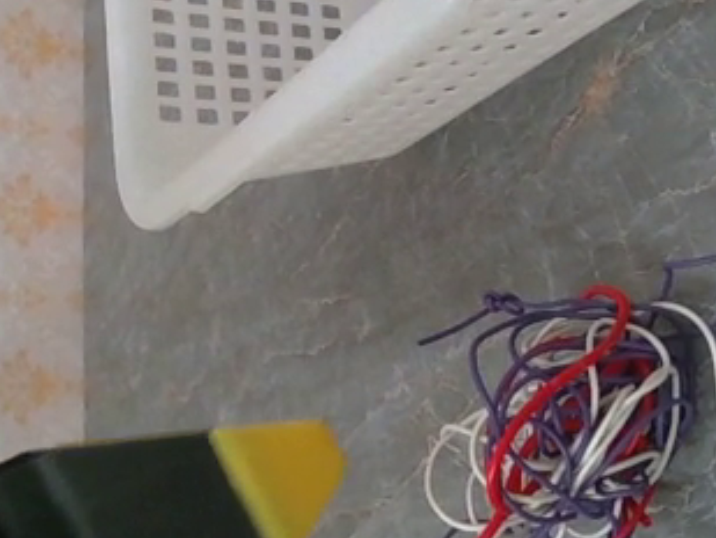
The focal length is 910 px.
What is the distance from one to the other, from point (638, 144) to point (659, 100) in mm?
15

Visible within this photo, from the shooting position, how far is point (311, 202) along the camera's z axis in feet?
1.471

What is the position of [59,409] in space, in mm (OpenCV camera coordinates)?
(-240, 115, 767)

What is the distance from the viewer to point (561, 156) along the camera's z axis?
306mm

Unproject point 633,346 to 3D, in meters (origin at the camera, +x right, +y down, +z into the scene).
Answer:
(0.075, 0.021, 0.240)

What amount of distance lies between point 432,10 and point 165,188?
0.147 m

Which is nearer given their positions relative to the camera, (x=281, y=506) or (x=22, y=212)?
(x=281, y=506)

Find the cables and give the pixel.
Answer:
[573,446]

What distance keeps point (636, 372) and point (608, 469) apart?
30mm

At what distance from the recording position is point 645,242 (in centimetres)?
27.3

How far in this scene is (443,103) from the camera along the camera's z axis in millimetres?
317

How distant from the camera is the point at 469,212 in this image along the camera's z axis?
347 millimetres

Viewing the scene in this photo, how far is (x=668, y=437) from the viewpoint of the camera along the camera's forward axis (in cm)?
24.5

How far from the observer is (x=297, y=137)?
25.2cm

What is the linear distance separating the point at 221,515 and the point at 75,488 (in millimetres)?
30

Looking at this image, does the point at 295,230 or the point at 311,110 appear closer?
the point at 311,110

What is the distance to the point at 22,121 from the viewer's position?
0.787 metres

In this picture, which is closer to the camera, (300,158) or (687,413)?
(687,413)
